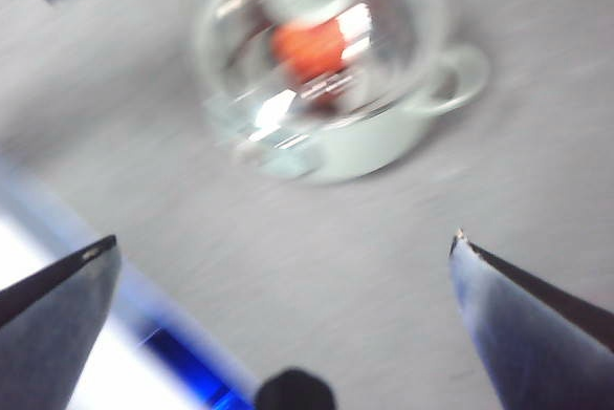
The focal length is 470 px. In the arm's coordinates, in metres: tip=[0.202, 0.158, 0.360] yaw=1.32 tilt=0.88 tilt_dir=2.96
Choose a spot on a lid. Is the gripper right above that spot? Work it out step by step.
Lid: at (319, 26)
Spot straight below the gripper: (313, 368)
Error right in the picture: about 0.014 m
Error up in the picture: about 0.278 m
Picture right, in the arm's axes = (cos(yaw), sin(yaw)) = (cos(1.32), sin(1.32)) = (0.248, 0.969)
Picture up, in the arm's axes = (-sin(yaw), cos(yaw)) = (-0.969, 0.248)
Move = error right * picture right + error up * picture up = 0.014 * (0.248, 0.969) + 0.278 * (-0.969, 0.248) = (-0.266, 0.083) m
Goal = tip + move = (0.202, 0.158) + (-0.266, 0.083) = (-0.064, 0.241) m
Distance to move = sqrt((-0.266)^2 + 0.083^2) = 0.279 m
Lined up (within 0.02 m)? 0.279 >= 0.02, so no
